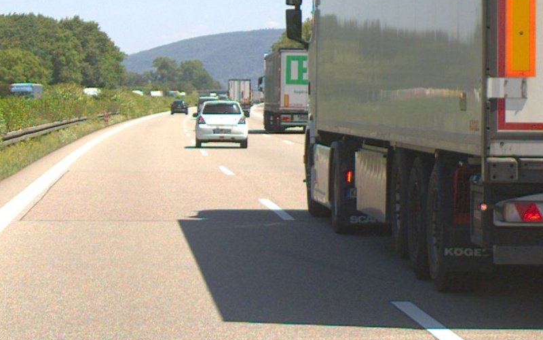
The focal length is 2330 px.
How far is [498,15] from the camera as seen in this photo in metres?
15.5

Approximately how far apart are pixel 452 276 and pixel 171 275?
2657 millimetres

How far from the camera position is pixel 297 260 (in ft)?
72.4

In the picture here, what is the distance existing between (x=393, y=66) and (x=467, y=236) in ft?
16.0

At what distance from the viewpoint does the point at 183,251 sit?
2308cm

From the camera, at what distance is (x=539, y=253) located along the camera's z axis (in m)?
14.7

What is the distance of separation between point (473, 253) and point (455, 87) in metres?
1.27

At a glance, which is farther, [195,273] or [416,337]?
[195,273]

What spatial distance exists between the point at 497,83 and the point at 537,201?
1107 mm

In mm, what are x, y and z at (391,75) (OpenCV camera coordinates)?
(1156, -907, 22561)

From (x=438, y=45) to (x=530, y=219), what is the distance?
15.1 ft

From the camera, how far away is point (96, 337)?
48.8 ft

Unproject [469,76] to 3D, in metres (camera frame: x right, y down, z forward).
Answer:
(1.44, -0.67, 16.99)

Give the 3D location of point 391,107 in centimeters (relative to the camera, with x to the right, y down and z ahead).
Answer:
(115, -60, 2239)

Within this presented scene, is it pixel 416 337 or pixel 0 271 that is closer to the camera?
pixel 416 337

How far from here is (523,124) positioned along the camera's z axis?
14.5m

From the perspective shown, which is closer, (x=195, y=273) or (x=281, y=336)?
(x=281, y=336)

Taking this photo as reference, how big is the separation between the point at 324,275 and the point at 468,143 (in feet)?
12.0

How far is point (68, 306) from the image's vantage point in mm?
17047

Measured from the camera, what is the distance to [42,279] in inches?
763

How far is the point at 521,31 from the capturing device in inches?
570
